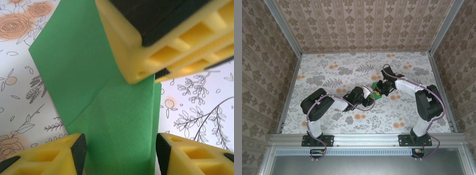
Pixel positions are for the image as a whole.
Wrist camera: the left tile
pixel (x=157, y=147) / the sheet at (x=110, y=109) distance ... 4.0 centimeters
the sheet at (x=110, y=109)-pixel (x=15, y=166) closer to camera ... Pixel (x=15, y=166)
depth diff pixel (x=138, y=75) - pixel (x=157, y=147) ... -2.6 centimeters
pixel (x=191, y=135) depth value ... 12.2 centimeters
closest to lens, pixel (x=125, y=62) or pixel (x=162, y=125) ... Pixel (x=125, y=62)
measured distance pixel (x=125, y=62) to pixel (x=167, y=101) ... 9.6 centimeters
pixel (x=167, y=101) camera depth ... 13.5 centimeters
